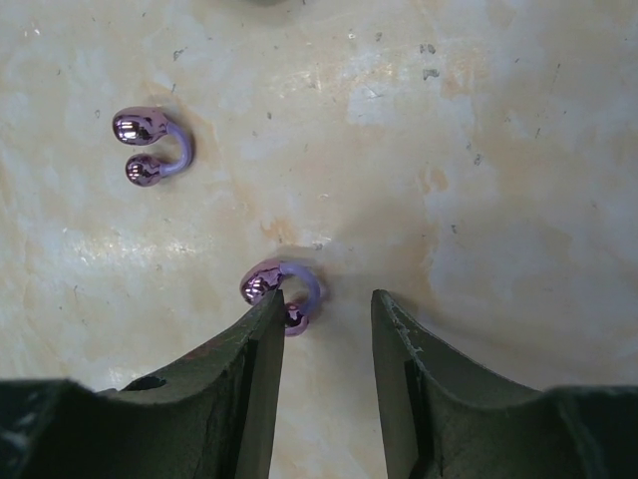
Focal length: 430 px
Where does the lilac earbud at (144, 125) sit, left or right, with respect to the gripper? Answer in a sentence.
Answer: The answer is left.
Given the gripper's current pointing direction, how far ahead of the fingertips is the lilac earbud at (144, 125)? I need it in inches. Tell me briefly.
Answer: Approx. 1.8 inches.
